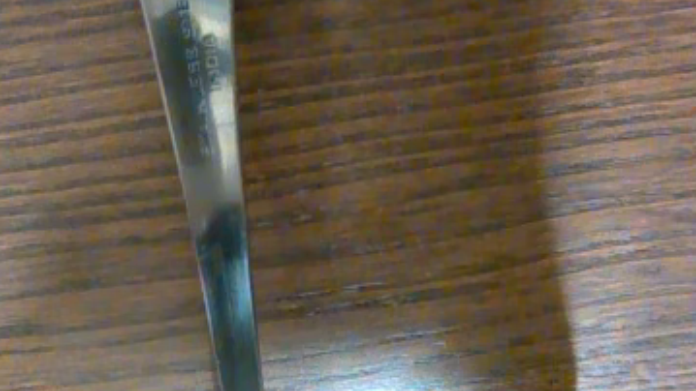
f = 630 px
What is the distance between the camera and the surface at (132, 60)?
82mm
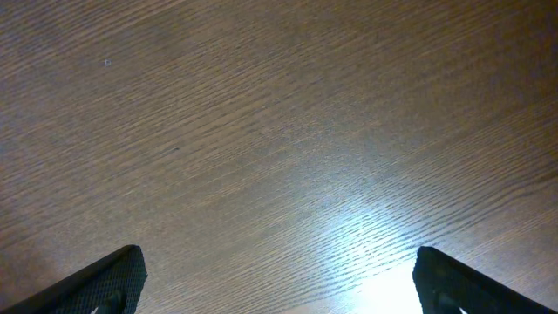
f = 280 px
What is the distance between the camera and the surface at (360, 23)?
218mm
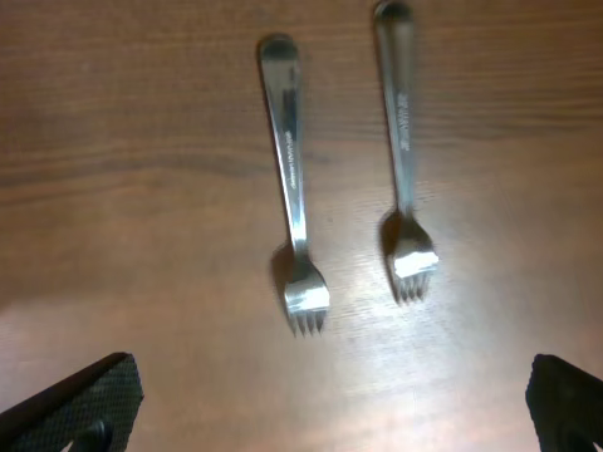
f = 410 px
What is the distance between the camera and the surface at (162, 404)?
293mm
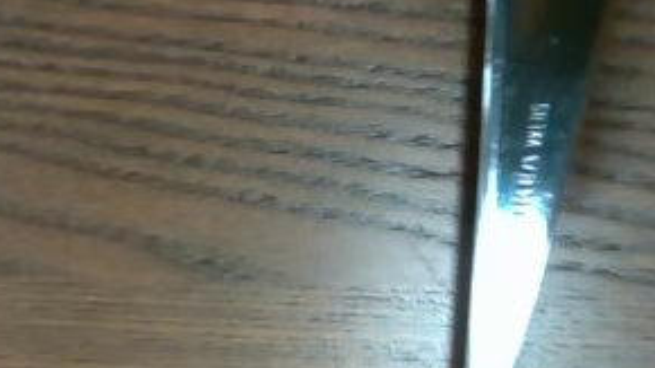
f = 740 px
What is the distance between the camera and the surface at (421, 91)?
102mm
